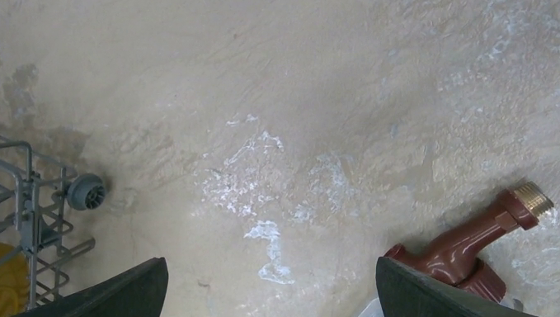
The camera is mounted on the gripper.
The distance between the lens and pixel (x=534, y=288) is 242 millimeters.
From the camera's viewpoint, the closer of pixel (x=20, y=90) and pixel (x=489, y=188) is pixel (x=489, y=188).
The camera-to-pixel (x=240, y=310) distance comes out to 326 millimeters.
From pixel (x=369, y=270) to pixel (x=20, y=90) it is 386 millimeters.
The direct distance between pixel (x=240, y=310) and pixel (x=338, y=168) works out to 165 millimeters.
